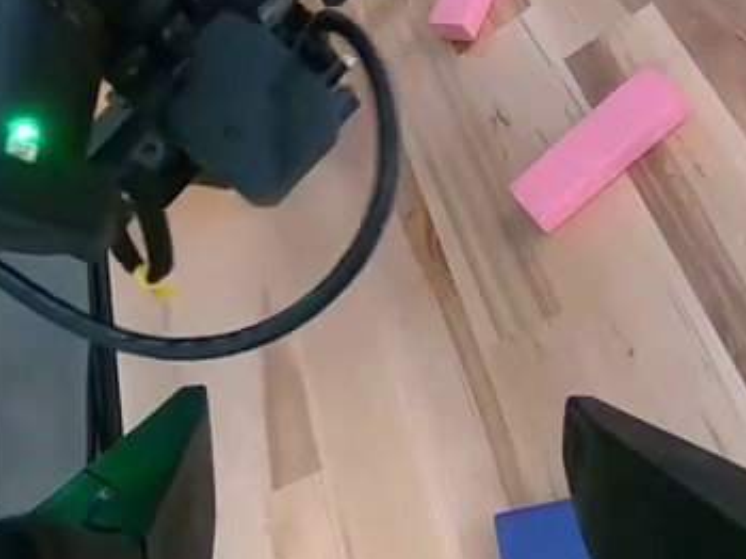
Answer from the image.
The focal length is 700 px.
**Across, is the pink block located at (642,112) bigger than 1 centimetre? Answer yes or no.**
Yes.

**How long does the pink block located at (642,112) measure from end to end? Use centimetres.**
7.4 centimetres.

